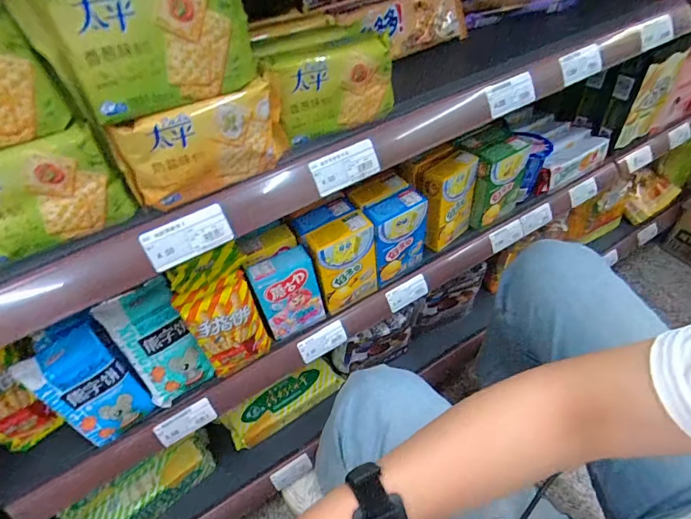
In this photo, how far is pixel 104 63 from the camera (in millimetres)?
290

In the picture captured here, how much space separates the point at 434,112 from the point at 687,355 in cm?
34.0

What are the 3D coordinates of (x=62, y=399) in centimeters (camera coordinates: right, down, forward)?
(-34.1, 16.9, 49.1)

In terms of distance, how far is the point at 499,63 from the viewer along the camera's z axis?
0.705 m

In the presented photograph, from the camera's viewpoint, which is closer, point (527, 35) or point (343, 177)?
point (343, 177)

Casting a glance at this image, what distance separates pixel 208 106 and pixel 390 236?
33.0 centimetres

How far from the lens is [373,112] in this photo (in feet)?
1.470

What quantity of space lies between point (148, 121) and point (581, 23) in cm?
74.6

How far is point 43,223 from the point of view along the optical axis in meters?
0.342

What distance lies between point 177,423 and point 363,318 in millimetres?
320

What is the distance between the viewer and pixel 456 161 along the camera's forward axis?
2.168ft

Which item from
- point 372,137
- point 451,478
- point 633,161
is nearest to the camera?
point 451,478

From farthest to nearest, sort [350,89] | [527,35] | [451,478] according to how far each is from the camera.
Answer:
1. [527,35]
2. [350,89]
3. [451,478]

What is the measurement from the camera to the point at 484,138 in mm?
687

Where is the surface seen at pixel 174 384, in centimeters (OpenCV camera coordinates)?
(-23.6, 17.2, 56.1)

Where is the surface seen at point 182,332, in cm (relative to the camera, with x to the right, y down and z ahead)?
(-21.9, 9.7, 54.6)

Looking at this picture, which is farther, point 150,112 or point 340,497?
point 150,112

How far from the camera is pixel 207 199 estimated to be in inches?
15.65

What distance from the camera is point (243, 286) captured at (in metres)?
0.524

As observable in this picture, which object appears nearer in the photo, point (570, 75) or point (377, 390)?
point (377, 390)

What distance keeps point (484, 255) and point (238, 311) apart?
0.476 meters

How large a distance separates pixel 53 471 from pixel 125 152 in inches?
19.38

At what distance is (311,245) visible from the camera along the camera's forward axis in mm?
560
